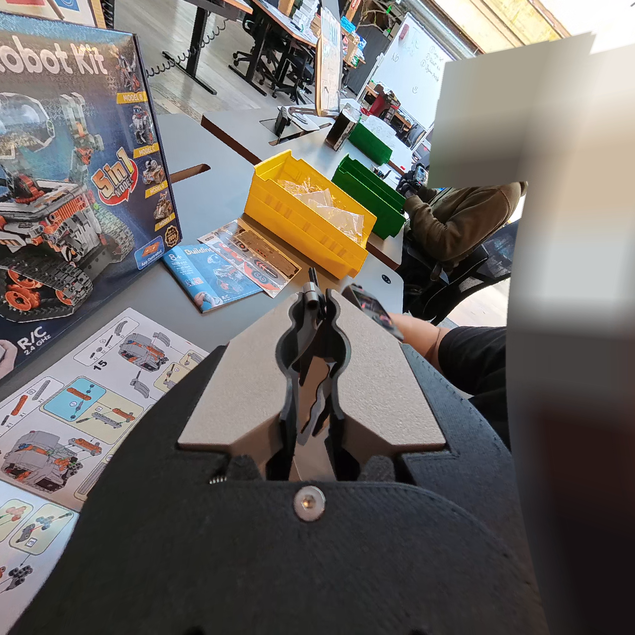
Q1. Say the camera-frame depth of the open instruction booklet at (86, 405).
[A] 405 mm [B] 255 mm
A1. [B] 255 mm

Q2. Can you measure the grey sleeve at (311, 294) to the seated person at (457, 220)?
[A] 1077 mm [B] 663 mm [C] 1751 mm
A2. [A] 1077 mm

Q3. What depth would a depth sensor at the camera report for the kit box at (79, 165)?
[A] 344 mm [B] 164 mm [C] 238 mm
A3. [C] 238 mm

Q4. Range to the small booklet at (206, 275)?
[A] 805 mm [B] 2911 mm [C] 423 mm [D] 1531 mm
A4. [C] 423 mm

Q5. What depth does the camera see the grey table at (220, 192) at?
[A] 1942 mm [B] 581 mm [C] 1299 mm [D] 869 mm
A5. [B] 581 mm

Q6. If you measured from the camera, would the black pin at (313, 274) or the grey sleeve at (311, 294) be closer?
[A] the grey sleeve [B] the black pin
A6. [A] the grey sleeve

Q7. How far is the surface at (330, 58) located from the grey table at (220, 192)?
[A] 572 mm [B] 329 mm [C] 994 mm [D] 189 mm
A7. [C] 994 mm

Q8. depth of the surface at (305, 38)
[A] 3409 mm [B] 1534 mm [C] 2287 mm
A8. [A] 3409 mm

